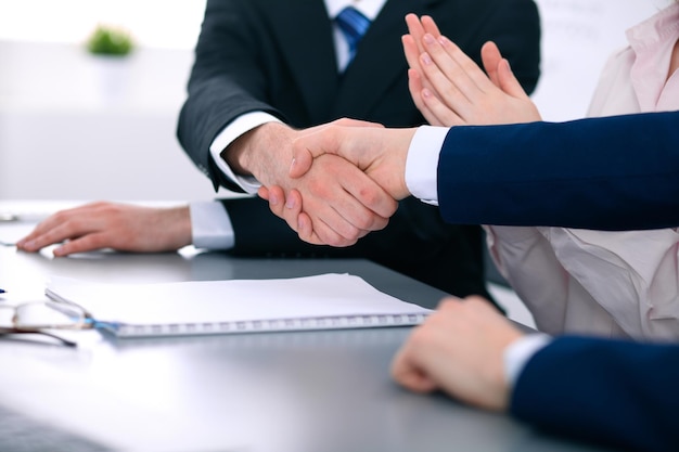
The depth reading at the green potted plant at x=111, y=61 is 3.4 meters.
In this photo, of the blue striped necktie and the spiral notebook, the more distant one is the blue striped necktie.
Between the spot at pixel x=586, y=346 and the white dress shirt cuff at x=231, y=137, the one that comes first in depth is the spot at pixel x=586, y=346.
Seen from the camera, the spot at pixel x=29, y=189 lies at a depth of 3.3 meters.
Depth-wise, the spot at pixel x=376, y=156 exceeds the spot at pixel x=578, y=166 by 0.2 meters.
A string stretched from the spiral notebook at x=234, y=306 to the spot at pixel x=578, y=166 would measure 0.3 meters.
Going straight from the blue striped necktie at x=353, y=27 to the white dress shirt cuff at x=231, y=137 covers 0.3 meters.
